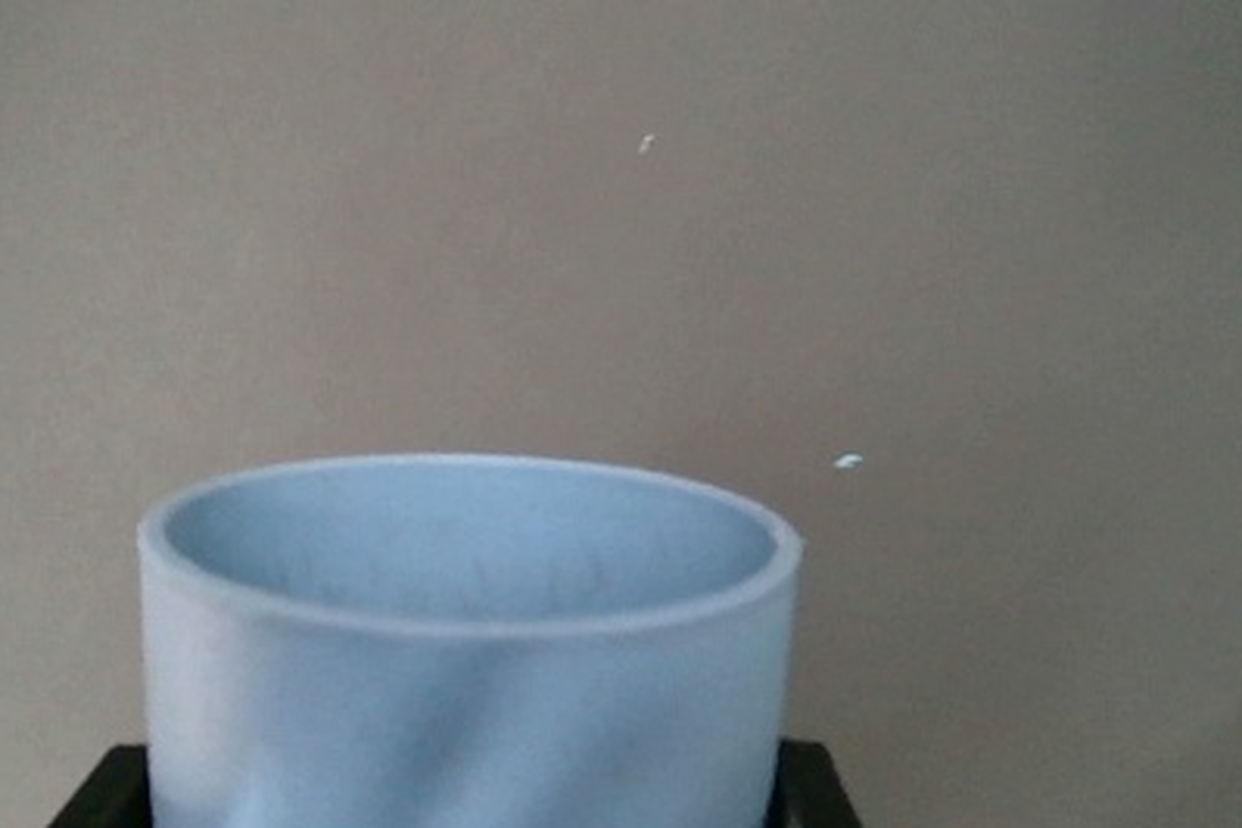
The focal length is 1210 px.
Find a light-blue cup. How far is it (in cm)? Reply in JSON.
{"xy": [468, 692], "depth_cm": 11.6}
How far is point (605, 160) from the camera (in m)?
0.467
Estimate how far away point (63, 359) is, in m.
0.532
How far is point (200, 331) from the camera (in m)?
0.519
